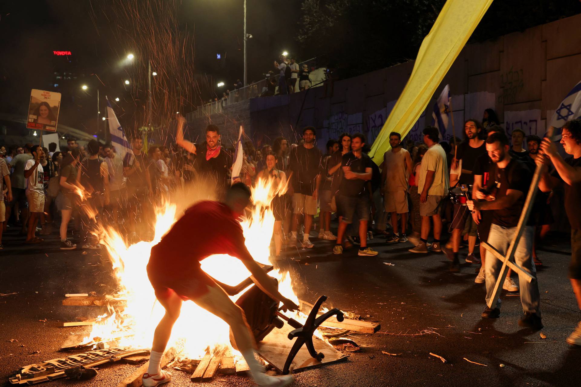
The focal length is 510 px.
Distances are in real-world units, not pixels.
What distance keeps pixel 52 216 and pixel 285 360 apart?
11538 millimetres

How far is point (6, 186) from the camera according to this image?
32.5 ft

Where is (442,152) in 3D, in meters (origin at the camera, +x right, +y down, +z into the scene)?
(2.55, -0.68, 8.60)

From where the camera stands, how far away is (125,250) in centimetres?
654

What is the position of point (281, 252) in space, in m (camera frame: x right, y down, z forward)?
(-0.17, 1.11, 9.62)

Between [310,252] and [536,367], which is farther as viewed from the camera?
[310,252]

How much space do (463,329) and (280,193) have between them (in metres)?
5.04

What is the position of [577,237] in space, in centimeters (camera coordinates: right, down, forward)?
(258, 39, 461)

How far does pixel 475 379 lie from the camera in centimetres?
393

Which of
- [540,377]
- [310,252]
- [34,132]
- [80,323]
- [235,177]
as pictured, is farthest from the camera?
[34,132]

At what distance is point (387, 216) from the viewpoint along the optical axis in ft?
38.8

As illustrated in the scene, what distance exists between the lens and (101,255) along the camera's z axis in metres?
9.85

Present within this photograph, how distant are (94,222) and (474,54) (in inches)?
402

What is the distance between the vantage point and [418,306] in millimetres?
5957

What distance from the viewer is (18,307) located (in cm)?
609

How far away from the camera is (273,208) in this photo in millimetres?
9336

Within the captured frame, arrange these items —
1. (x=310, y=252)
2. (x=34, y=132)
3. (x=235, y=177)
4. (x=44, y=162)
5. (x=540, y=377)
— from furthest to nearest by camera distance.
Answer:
(x=34, y=132), (x=44, y=162), (x=310, y=252), (x=235, y=177), (x=540, y=377)

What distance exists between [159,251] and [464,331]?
10.3 ft

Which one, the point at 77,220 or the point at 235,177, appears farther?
the point at 77,220

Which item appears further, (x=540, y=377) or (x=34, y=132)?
(x=34, y=132)

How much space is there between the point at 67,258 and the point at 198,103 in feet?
108

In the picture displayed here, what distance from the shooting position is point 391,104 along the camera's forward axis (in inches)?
663

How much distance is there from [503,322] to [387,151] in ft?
18.5
